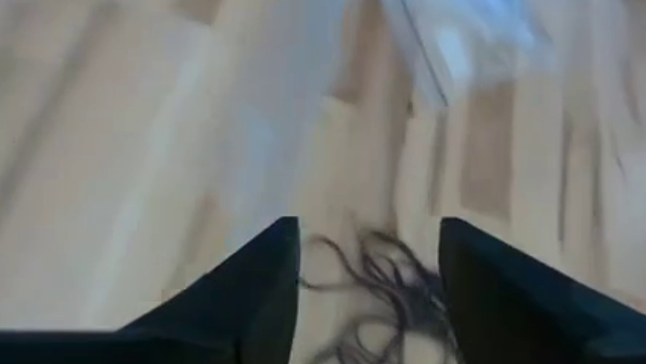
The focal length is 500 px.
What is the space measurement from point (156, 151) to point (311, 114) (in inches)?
4.58

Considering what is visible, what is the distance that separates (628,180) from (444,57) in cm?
19.7

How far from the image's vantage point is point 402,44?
0.423 m

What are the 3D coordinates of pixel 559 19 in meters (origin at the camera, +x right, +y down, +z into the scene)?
(0.241, -0.166, 0.495)

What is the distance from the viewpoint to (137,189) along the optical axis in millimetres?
315

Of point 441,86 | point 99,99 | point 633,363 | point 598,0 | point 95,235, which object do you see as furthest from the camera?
point 598,0

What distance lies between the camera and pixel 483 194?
1.281 ft

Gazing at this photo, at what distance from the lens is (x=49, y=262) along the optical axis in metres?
0.285

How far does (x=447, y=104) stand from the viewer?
41.3cm

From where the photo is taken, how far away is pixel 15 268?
279mm

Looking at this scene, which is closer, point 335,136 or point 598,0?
point 335,136

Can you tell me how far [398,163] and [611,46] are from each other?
297mm

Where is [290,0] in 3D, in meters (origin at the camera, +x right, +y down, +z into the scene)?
(-0.028, -0.152, 0.406)

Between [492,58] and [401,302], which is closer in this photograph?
[401,302]

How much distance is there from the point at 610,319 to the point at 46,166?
1.050 ft

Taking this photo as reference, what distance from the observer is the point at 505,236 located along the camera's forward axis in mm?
382

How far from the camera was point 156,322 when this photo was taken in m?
0.062
